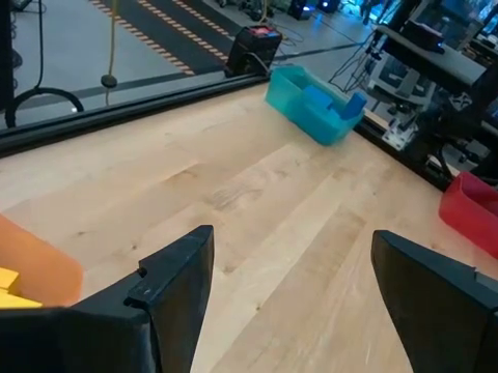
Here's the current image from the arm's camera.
<question>Is the orange tray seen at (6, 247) left or right of the gripper, and by how much? A rough figure will do.</question>
<answer>Left 8 in</answer>
<question>What's the camera's distance to the orange tray? A rough figure will do.</question>
<answer>10 in</answer>
